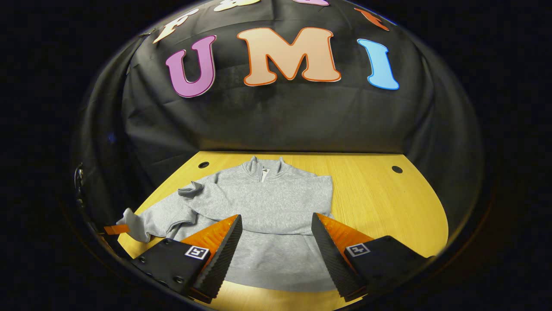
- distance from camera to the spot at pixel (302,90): 450 mm
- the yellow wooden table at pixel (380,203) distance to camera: 294 mm
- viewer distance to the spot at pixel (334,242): 82 mm
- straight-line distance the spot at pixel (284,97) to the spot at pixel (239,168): 339 mm
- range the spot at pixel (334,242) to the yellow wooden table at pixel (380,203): 335 mm
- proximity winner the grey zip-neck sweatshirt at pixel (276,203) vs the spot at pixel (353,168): the grey zip-neck sweatshirt at pixel (276,203)
